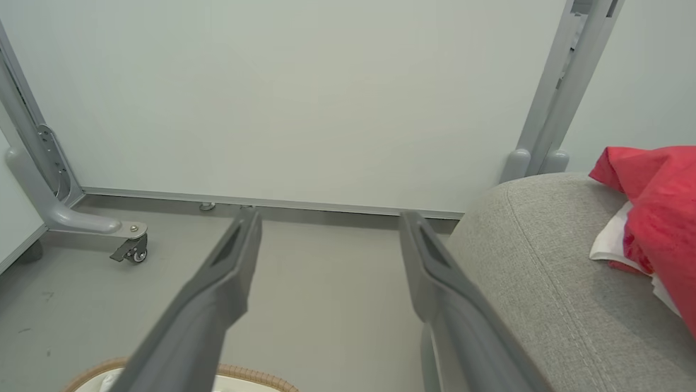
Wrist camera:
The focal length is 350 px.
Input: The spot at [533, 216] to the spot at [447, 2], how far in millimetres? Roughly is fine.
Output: approx. 358 millimetres
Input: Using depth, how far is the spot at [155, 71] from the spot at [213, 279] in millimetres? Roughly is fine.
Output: approx. 654 millimetres
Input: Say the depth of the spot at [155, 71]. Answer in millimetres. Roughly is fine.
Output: approx. 594 millimetres
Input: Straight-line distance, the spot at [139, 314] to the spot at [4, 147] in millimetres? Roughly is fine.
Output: approx. 384 millimetres
